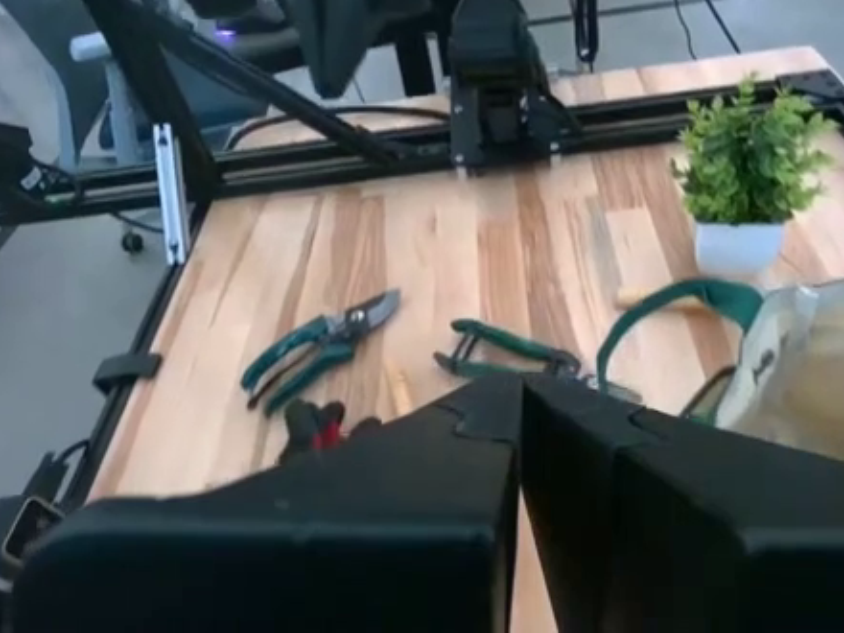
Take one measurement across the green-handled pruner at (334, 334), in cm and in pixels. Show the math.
Actual span ≈ 15.9 cm
Endpoints: (250, 394), (397, 291)
Apparent span = √((397 − 250)² + (394 − 291)²) = 179 px
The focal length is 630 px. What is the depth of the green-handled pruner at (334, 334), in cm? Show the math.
Distance from the camera = focal length × actual span ÷ apparent span = 630 × 15.9 ÷ 179 = 56.0 cm
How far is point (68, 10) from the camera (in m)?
1.512
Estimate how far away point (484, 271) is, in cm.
60.4
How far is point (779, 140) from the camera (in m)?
0.453
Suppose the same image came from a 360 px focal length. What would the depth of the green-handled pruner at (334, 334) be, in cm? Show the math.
Distance from the camera = focal length × actual span ÷ apparent span = 360 × 15.9 ÷ 179 = 32.0 cm
